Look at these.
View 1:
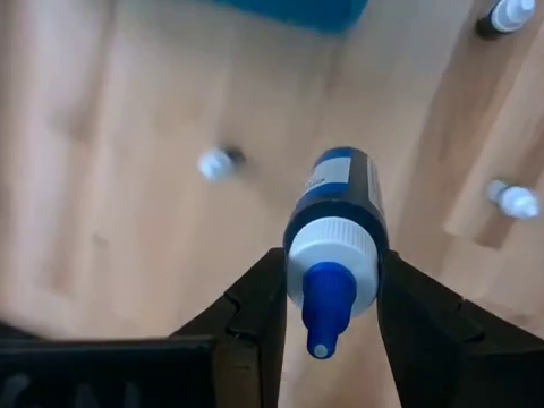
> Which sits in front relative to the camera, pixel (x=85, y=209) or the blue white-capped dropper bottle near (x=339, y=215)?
The blue white-capped dropper bottle near (x=339, y=215)
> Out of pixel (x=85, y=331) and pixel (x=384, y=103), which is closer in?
Pixel (x=384, y=103)
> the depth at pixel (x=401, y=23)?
22.3cm
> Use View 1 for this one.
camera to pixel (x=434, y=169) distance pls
24.2cm
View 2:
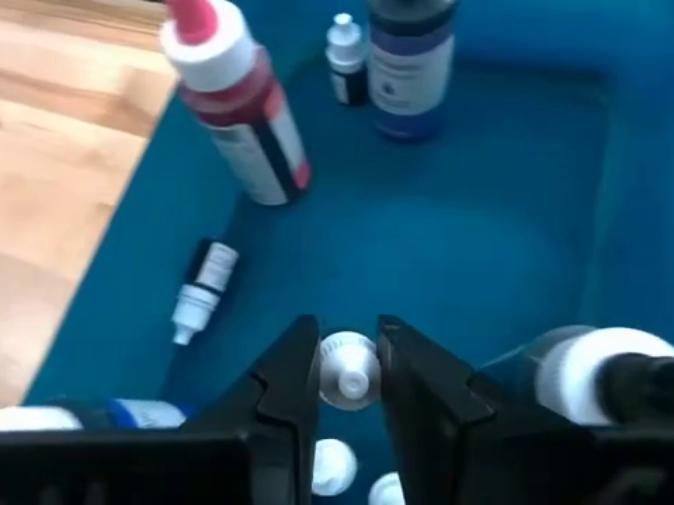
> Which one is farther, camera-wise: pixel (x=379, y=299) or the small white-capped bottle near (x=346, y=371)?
Pixel (x=379, y=299)
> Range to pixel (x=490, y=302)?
20.1cm
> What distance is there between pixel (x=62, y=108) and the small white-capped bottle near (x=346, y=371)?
27.1cm
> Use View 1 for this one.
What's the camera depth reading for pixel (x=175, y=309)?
31.6cm
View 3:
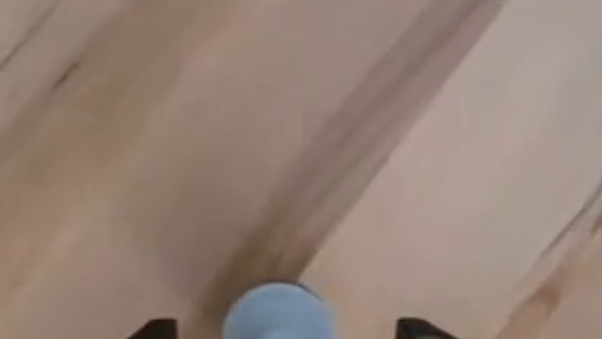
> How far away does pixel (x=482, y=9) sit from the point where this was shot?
16.1cm
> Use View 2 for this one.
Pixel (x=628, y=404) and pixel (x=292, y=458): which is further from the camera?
Pixel (x=628, y=404)
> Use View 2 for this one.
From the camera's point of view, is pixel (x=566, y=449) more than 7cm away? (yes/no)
No
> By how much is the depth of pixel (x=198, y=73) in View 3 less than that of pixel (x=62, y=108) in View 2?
11.6cm
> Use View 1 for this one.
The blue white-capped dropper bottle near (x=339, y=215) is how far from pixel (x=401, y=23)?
17.6cm
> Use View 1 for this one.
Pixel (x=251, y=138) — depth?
26.2cm
